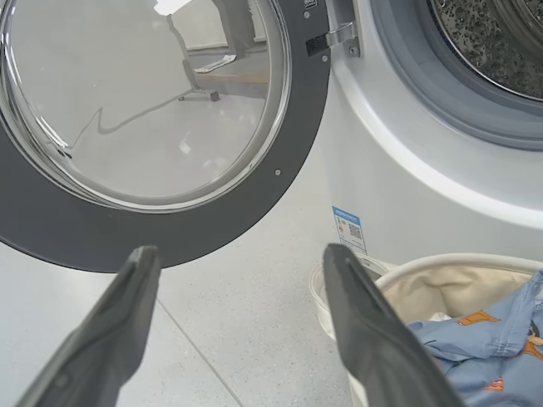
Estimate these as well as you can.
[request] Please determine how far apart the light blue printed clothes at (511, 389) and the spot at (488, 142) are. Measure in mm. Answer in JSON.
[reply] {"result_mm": 253}
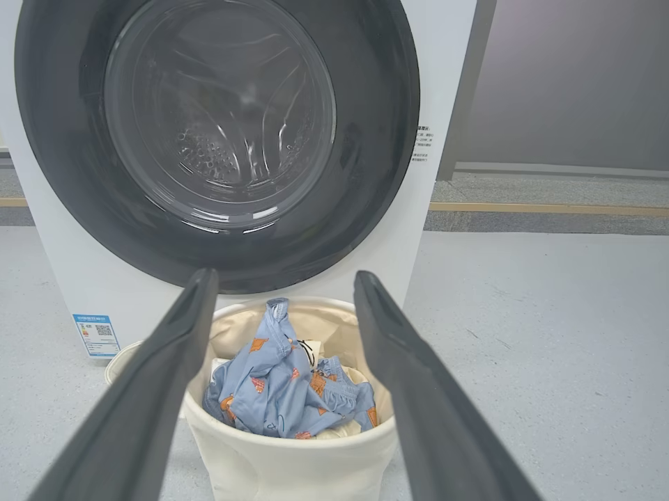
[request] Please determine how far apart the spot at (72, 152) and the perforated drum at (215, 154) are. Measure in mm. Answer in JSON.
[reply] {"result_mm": 184}
